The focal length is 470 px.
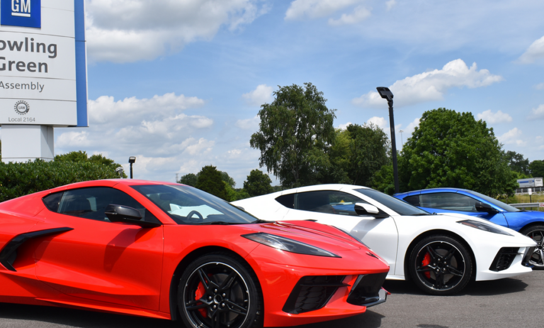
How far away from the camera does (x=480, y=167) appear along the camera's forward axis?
43986mm

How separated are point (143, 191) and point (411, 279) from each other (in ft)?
10.8

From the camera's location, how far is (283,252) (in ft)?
11.1

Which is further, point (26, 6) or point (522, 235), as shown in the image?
point (26, 6)

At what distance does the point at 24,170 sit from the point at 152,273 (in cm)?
1591

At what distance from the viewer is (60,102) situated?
2480cm

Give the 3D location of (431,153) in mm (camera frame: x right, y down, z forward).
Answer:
(15827, -1011, 47099)

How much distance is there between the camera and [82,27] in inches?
1003

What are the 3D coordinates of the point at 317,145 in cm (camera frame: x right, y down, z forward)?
(451, -187, 4645)

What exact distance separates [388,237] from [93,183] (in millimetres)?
3388

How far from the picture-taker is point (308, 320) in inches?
131

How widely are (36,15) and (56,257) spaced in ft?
79.1

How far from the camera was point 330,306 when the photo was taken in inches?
135

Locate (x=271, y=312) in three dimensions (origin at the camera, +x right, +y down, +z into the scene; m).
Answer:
(-0.01, 1.03, 3.28)

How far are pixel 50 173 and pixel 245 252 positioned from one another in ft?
52.7

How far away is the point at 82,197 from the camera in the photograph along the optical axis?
4.22 m

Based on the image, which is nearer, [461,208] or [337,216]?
[337,216]

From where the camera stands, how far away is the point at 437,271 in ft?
17.7

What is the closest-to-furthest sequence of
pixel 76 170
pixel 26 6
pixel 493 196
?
pixel 76 170, pixel 26 6, pixel 493 196

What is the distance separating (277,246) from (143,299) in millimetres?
1155

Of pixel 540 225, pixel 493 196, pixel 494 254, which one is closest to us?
pixel 494 254

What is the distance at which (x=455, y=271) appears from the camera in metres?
5.33

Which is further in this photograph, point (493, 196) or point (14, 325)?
point (493, 196)
